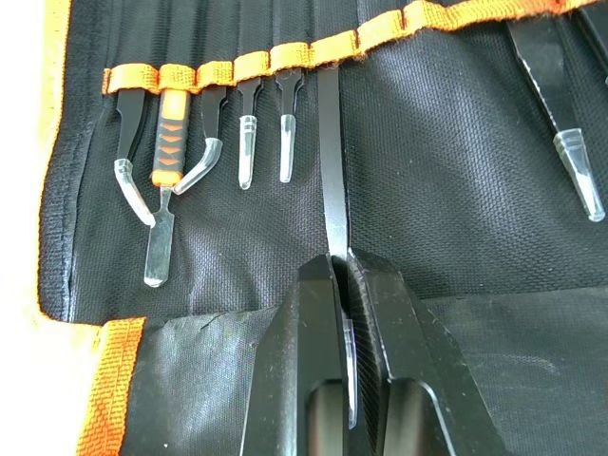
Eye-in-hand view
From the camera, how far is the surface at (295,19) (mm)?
Roughly 130 millimeters from the viewpoint.

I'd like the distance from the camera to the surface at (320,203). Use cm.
Depth: 11.2 centimeters.

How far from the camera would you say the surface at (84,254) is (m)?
0.117 meters, roughly.

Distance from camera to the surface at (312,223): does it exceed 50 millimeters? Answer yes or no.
yes

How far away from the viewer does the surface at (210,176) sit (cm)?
The surface at (210,176) sits about 12.6 centimeters away.

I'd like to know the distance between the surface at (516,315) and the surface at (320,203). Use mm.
60 millimeters

